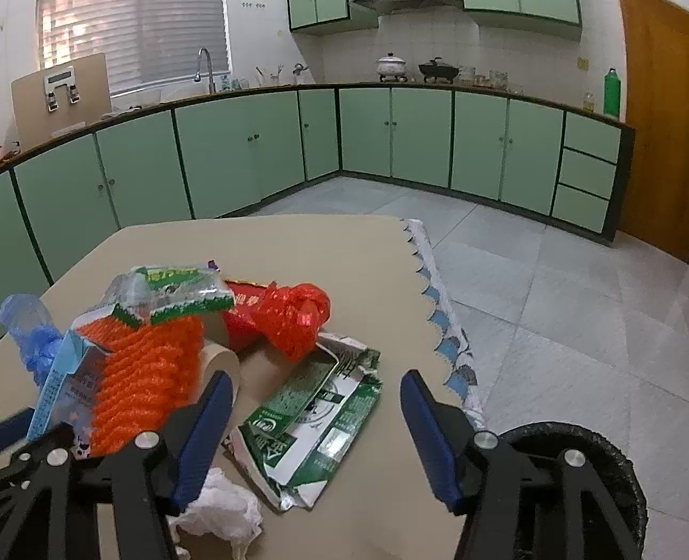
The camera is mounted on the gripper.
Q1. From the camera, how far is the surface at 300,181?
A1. 2.16 meters.

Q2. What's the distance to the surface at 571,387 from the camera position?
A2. 0.74 meters.

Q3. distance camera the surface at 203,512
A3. 0.10 meters.

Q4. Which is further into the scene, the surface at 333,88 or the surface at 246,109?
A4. The surface at 333,88.

